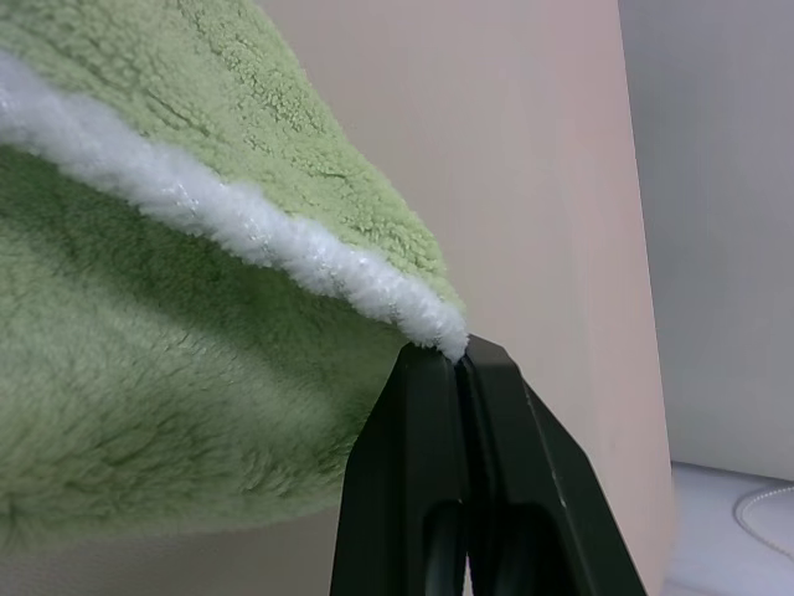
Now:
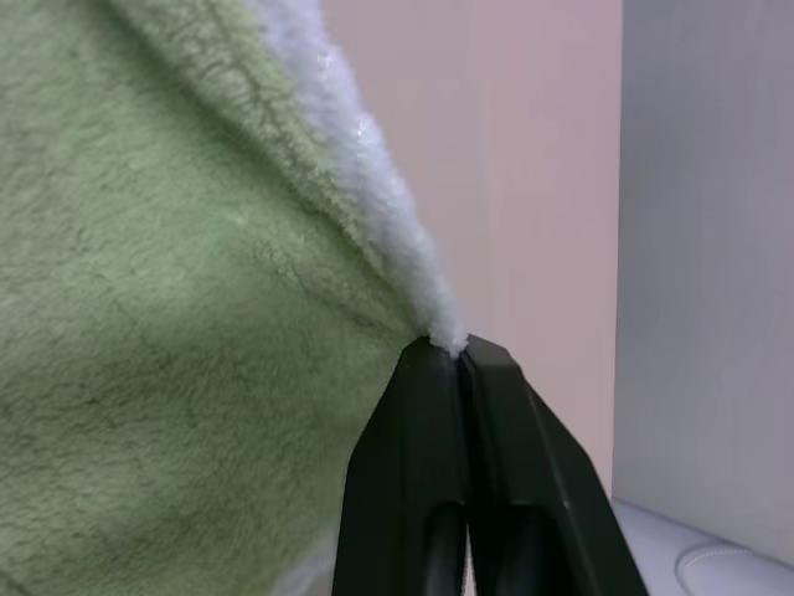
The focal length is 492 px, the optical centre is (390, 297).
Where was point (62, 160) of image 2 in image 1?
out of view
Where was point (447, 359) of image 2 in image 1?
on the gripper
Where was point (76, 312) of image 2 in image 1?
out of view
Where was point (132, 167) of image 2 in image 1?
out of view
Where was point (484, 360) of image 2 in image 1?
on the gripper
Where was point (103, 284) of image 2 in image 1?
out of view
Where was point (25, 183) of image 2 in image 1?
out of view
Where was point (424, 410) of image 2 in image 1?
on the gripper
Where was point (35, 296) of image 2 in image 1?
out of view
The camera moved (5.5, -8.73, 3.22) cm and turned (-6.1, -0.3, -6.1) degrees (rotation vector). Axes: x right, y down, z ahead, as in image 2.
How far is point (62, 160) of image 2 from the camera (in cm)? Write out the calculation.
Match in image 1: out of view, so can't triangulate
Depth ≈ 6.8 cm
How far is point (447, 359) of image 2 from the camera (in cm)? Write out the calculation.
Match in image 1: it moves with the camera, so can't triangulate
Depth ≈ 7.8 cm
